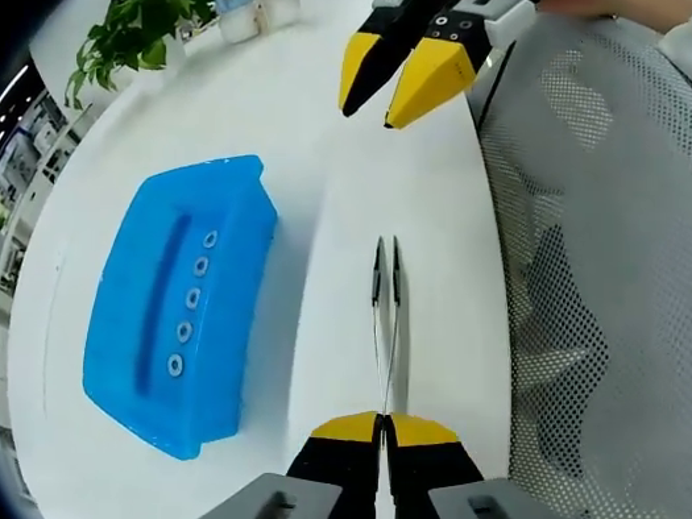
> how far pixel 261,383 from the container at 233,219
0.094 m
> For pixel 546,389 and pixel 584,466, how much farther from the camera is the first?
0.049 m
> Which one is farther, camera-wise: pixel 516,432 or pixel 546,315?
pixel 546,315
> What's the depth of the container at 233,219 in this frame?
0.139 m
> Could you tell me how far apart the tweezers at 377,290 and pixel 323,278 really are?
0.034 m
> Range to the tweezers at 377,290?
0.159 m
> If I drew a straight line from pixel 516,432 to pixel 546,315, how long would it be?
0.081 m
